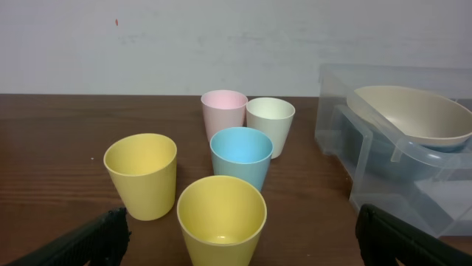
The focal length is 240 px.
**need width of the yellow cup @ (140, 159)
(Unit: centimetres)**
6.4 centimeters

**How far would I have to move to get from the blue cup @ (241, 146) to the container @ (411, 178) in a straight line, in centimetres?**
19.2 centimeters

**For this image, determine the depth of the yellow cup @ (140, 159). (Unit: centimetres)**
29.3 centimeters

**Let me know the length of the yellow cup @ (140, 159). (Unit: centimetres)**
10.0 centimeters

